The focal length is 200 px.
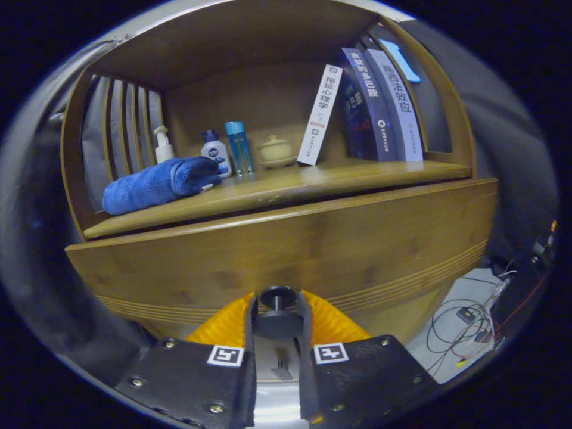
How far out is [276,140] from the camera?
1.254 feet

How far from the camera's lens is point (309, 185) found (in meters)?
0.16

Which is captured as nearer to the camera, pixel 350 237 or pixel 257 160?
pixel 350 237

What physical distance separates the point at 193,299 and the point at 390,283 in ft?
0.58

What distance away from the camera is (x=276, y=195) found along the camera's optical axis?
0.15m

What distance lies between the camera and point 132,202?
0.20m

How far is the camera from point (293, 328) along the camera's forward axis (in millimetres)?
112

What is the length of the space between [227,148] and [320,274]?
1.394 ft

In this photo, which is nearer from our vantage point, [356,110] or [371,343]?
[371,343]

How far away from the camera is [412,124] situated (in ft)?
0.72

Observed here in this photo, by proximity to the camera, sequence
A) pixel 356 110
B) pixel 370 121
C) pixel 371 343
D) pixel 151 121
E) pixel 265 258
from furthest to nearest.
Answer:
pixel 151 121 > pixel 356 110 > pixel 370 121 > pixel 265 258 > pixel 371 343

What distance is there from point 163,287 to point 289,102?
518 mm

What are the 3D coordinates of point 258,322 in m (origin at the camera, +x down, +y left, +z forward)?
(0.081, 0.017, 0.109)

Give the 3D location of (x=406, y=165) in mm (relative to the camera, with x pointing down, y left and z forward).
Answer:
(-72, -151, 206)

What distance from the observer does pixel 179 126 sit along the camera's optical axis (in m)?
0.43

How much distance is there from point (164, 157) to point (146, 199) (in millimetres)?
227

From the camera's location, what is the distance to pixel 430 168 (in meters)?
0.17

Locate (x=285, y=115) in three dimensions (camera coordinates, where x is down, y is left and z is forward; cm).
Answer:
(-29.4, -0.2, 44.3)

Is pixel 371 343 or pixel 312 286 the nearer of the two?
pixel 371 343

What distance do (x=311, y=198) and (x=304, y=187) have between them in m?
0.01

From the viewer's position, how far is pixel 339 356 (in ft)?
0.18

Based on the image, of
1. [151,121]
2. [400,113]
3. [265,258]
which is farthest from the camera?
[151,121]

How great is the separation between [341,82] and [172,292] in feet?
1.58
